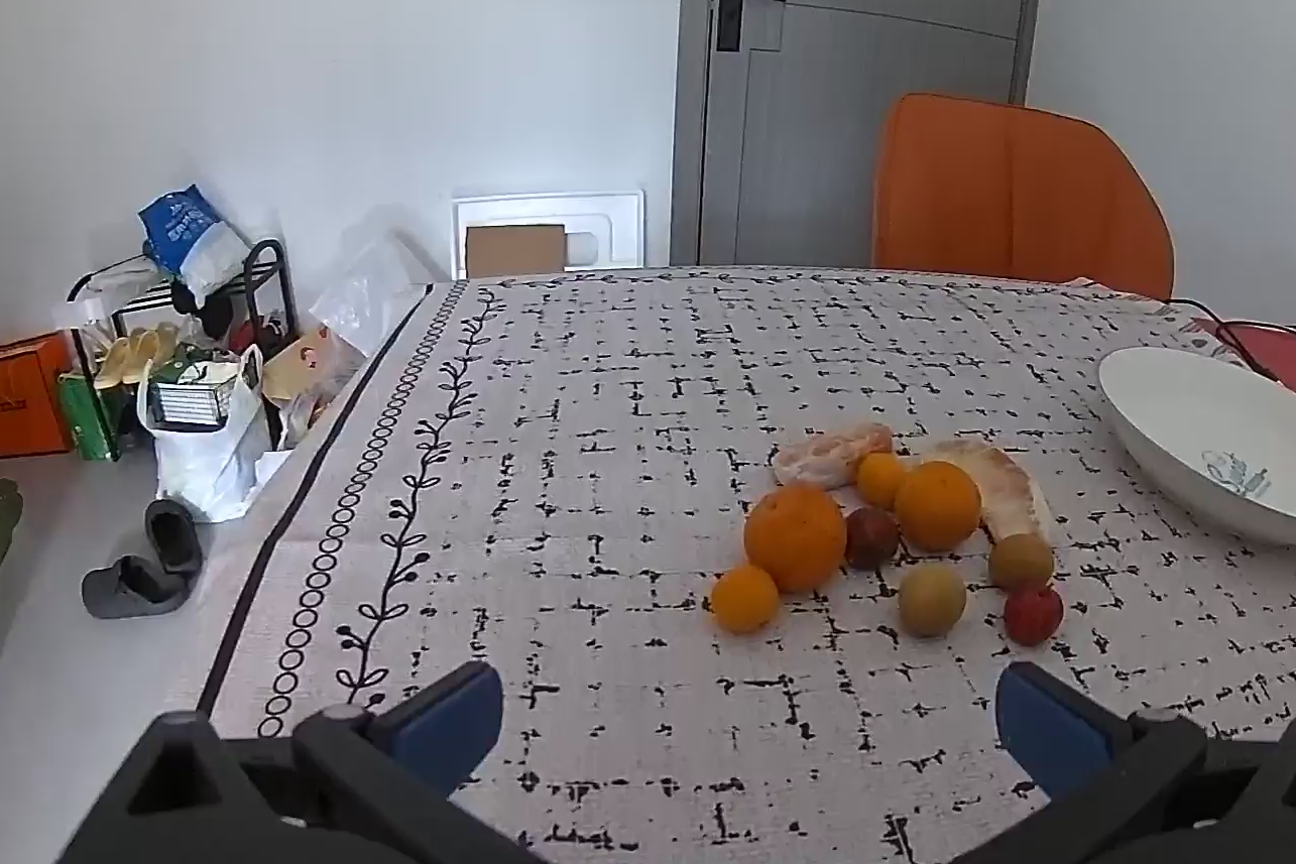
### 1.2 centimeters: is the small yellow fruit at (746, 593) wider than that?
Yes

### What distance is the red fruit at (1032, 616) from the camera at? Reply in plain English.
About 27 centimeters.

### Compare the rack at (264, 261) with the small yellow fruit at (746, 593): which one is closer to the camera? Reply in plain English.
The small yellow fruit.

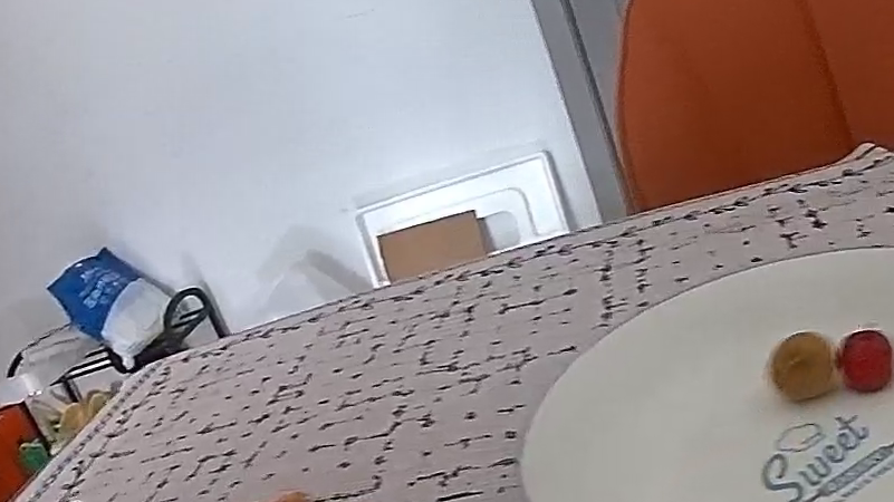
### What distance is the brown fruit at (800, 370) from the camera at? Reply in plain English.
About 32 centimeters.

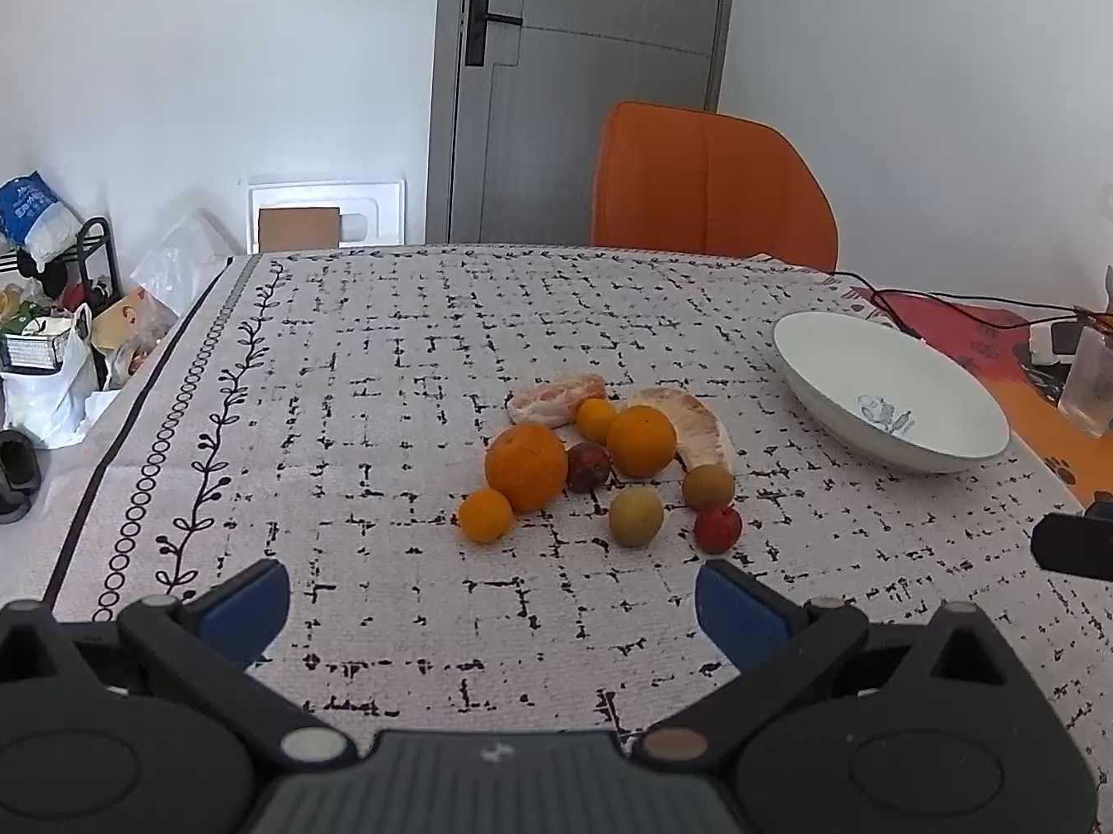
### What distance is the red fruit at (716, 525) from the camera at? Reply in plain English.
About 28 centimeters.

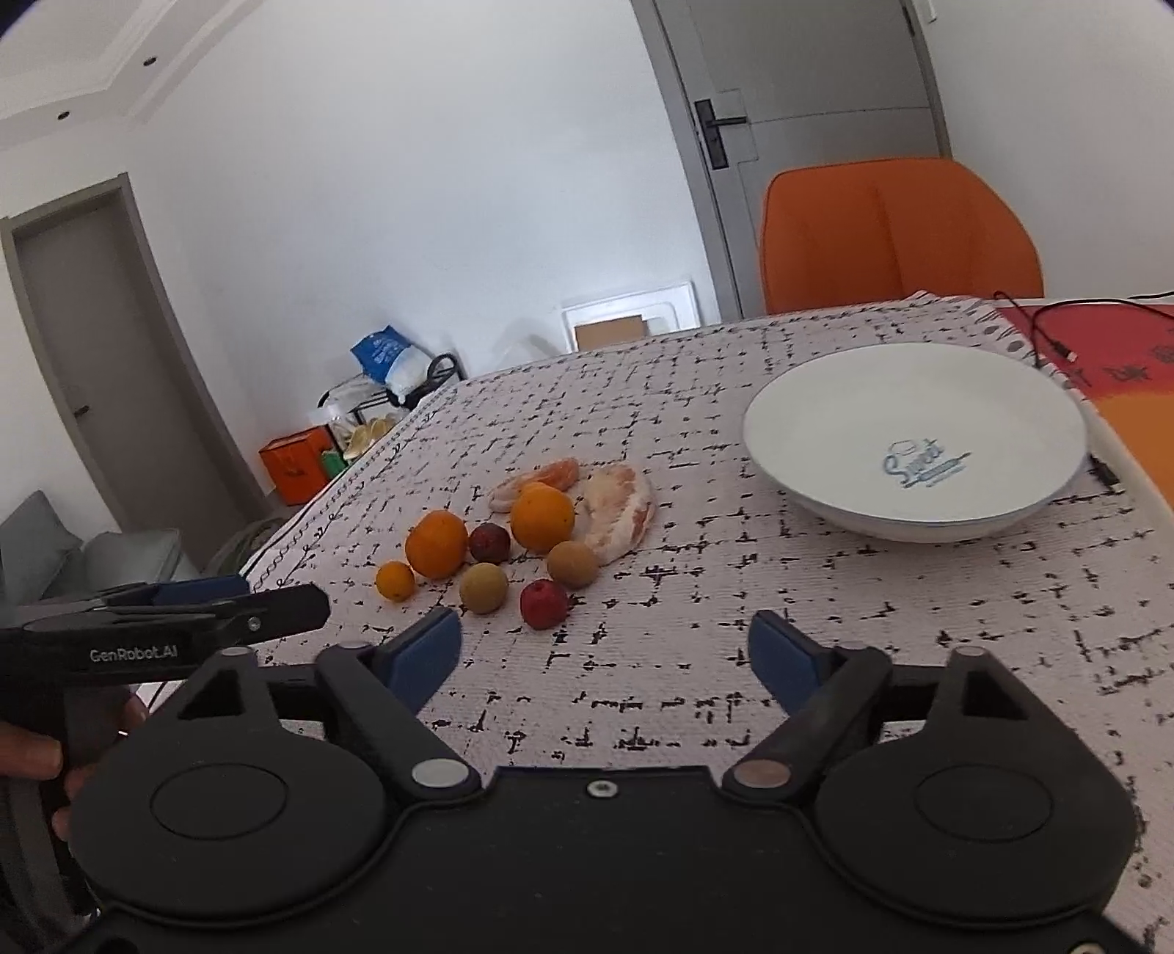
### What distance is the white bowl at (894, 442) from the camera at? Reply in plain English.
About 30 centimeters.

